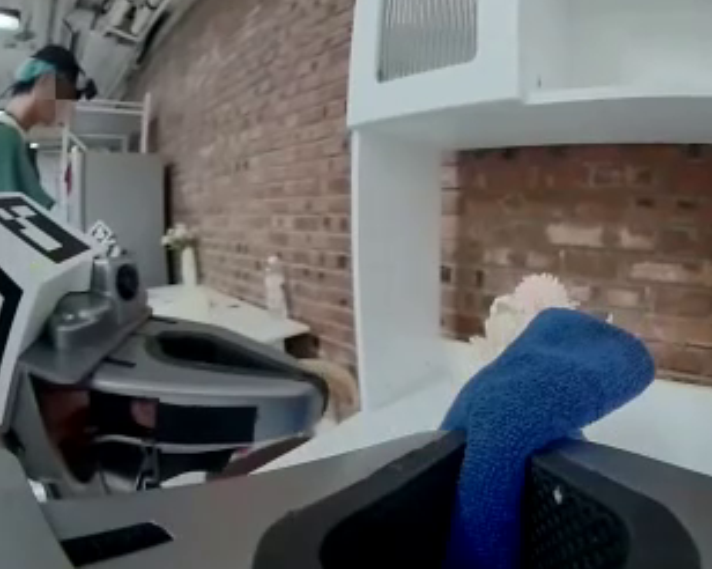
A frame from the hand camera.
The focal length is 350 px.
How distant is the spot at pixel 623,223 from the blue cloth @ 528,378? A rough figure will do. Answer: roughly 61 centimeters
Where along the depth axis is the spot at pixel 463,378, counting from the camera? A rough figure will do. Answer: roughly 74 centimeters
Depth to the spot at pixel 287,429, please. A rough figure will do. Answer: roughly 17 centimeters
